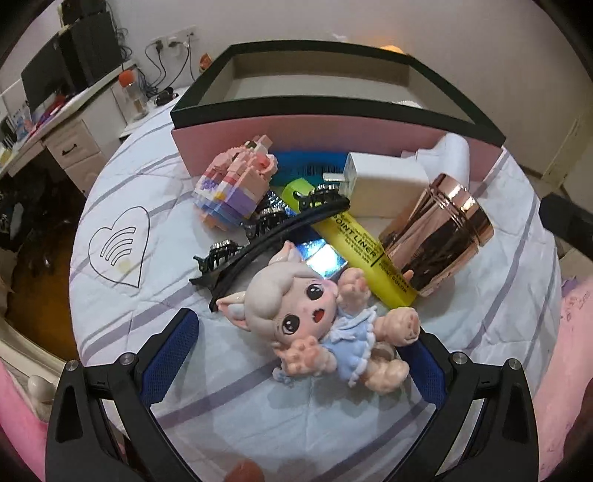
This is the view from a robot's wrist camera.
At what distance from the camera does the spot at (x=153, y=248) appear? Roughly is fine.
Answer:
5 inches
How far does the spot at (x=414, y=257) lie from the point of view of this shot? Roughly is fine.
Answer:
4 inches
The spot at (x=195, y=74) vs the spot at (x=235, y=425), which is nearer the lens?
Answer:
the spot at (x=235, y=425)
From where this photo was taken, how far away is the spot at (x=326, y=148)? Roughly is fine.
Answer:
6 inches
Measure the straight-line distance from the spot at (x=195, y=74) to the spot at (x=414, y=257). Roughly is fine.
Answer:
51 inches
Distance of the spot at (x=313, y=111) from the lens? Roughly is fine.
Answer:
5 inches
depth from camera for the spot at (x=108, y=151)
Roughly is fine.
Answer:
27 inches
